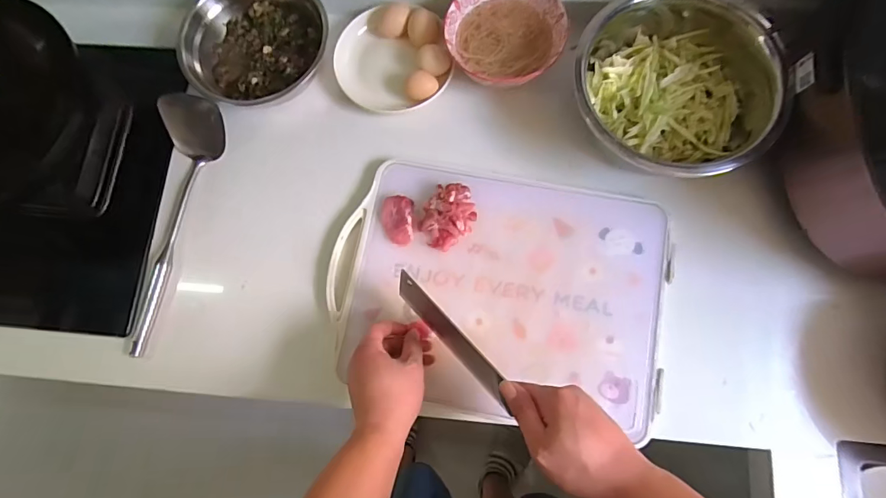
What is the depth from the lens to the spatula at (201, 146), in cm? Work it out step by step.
Edges: (171, 92), (141, 356)
Physical span parallel to the image plane ≈ 37.3 cm
Apparent span = √((171 − 141)² + (356 − 92)²) = 266 px
Focal length ≈ 430 px
Distance = focal length × physical span ÷ apparent span = 430 × 37.3 ÷ 266 = 60.3 cm
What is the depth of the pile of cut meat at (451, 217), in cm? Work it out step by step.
Edges: (447, 184), (446, 250)
Physical span parallel to the image plane ≈ 8.9 cm
Apparent span = √((447 − 446)² + (250 − 184)²) = 66 px
Distance = focal length × physical span ÷ apparent span = 430 × 8.9 ÷ 66 = 58.0 cm
